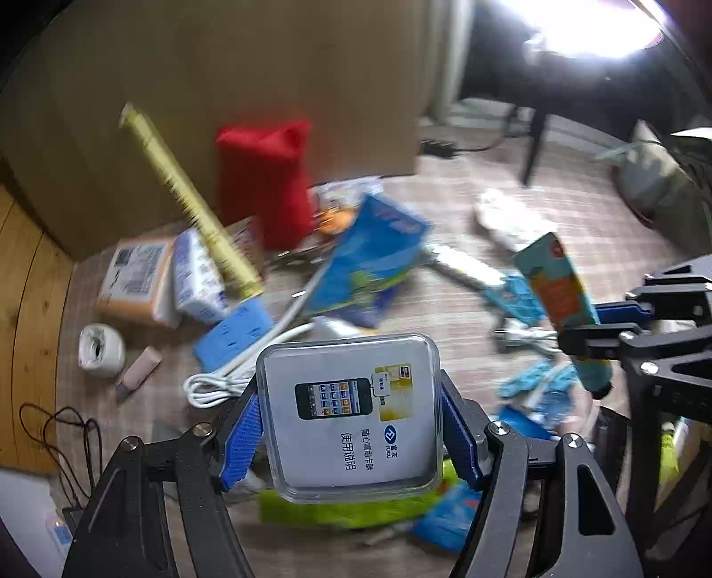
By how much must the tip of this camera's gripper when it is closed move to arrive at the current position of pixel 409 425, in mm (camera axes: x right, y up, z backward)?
(20, -11, 42)

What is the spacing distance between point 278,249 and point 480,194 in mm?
215

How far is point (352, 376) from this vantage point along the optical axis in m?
0.09

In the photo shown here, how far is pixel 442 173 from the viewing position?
0.881 ft

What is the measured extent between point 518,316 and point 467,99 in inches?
13.58

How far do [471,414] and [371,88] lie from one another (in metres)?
0.22

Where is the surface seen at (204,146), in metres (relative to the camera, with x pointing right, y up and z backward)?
(-0.128, 0.130, -0.182)

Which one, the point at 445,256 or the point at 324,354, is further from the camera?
the point at 445,256

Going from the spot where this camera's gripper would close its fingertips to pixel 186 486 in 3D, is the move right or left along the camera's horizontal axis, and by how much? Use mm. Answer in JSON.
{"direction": "left", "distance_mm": 41}

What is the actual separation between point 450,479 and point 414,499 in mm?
30

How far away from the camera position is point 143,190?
21.3 centimetres

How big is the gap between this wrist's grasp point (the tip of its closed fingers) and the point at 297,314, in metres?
0.10

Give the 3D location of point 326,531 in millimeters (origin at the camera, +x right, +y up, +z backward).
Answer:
(-21, -179, -151)

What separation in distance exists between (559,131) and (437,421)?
50.9 centimetres

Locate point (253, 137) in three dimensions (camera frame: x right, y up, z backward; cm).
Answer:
(-8.2, 13.0, -18.4)

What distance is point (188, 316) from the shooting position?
22.5 centimetres

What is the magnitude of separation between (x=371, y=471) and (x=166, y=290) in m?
0.21

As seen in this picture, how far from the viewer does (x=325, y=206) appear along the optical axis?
0.827 feet

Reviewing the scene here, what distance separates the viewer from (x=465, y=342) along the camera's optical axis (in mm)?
204

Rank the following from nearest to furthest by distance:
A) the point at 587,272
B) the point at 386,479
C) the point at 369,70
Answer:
the point at 386,479, the point at 369,70, the point at 587,272

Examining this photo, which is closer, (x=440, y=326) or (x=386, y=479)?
(x=386, y=479)

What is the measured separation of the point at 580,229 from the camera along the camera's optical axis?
0.23 m

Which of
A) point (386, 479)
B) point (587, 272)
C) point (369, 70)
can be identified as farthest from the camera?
point (587, 272)

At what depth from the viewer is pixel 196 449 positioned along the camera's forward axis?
0.199 feet

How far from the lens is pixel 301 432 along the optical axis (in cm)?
8.9

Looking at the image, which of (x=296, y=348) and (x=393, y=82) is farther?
(x=393, y=82)

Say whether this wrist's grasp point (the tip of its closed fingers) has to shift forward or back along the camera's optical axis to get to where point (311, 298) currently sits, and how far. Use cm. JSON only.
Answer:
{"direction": "forward", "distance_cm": 8.4}
